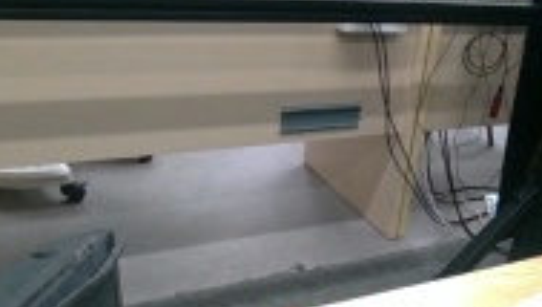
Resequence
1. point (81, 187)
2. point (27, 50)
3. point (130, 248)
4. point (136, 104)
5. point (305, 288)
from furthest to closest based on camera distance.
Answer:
point (81, 187), point (130, 248), point (305, 288), point (136, 104), point (27, 50)

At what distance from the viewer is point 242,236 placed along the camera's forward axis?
66.96 inches

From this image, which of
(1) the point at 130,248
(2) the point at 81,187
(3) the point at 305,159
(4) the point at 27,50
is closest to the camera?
(4) the point at 27,50

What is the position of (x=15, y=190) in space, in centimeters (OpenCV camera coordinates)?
(-71.8, 11.3, 187.3)

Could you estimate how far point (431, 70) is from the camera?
5.068ft

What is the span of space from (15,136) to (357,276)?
82.6 centimetres

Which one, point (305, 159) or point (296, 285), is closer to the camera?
point (296, 285)

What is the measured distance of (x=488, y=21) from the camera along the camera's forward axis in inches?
46.73

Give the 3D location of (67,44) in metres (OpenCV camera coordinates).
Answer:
(-0.373, -0.199, 1.243)

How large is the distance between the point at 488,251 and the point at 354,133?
43.9 centimetres

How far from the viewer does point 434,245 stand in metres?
1.70

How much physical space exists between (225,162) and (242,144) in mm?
677

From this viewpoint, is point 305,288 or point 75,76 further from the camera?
point 305,288

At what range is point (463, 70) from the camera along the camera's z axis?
1579 mm

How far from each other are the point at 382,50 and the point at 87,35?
25.44 inches

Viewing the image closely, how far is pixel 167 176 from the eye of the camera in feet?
6.59

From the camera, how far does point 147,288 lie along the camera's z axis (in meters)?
1.46

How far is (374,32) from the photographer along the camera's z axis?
1445 mm

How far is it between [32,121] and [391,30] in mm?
792

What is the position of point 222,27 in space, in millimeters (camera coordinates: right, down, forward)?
(-93, -255, 1328)

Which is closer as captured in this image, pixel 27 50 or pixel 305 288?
pixel 27 50

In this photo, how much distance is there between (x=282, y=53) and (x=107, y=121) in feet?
1.30

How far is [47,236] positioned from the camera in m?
1.65
